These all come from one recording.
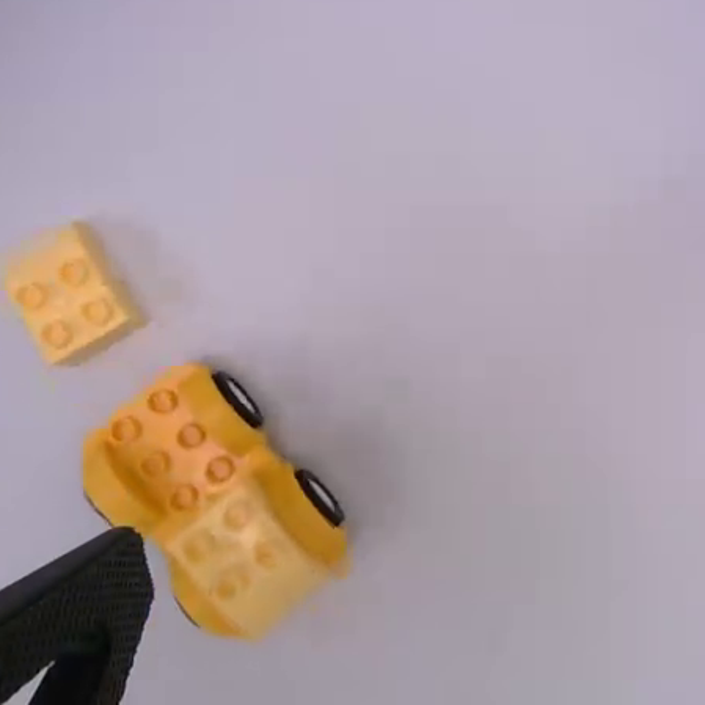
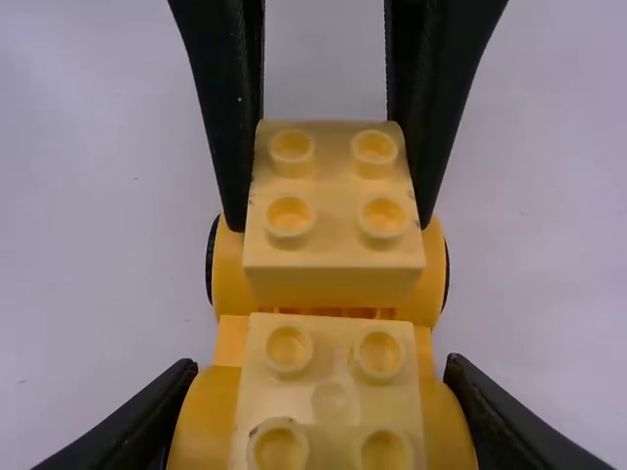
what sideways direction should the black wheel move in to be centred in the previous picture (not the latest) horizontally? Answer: Right.
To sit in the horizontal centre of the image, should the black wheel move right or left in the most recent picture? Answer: Right.
